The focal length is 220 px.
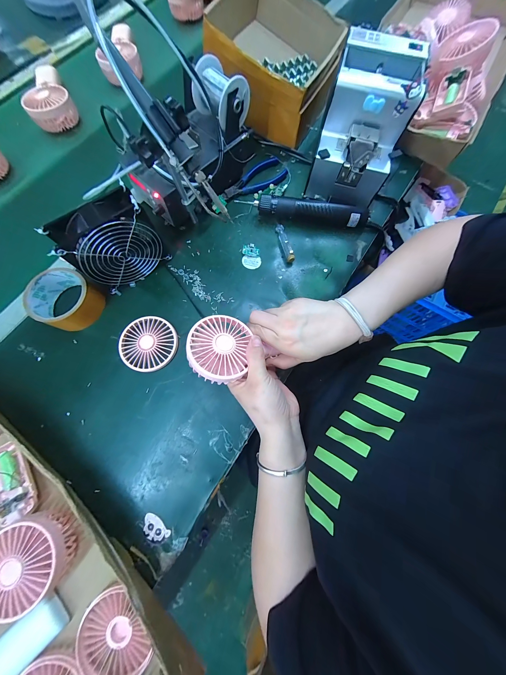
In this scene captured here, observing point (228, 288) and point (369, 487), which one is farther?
point (228, 288)

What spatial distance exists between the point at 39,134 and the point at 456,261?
79.6 cm

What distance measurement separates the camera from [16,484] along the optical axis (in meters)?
0.277

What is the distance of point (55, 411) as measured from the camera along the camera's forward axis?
12.68 inches

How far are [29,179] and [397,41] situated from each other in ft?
2.304

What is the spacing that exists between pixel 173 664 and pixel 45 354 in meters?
0.411

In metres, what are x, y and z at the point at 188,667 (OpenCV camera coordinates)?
(-0.070, 0.357, 0.234)

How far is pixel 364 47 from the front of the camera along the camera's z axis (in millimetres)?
322

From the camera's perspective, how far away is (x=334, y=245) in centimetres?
40.6

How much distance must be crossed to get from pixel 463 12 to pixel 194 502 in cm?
100.5

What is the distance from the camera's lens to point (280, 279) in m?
0.384

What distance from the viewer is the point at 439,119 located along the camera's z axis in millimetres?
413

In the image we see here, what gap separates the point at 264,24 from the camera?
1.429 feet

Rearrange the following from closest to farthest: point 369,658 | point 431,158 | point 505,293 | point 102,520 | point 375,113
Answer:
point 369,658 → point 505,293 → point 102,520 → point 375,113 → point 431,158

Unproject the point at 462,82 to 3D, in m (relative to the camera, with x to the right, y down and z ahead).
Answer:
(0.380, -0.461, 0.392)

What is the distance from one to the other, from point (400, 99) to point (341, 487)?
1.638ft

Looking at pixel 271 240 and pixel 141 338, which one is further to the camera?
pixel 271 240

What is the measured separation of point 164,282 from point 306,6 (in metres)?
0.581

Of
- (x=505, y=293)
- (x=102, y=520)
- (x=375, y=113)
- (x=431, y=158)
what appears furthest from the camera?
(x=431, y=158)

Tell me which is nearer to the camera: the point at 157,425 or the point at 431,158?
the point at 157,425

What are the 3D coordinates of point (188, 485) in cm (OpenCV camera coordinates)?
(-9.0, 20.7, 30.2)

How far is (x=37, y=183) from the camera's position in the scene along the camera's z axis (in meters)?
0.460

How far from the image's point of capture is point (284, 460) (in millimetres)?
253
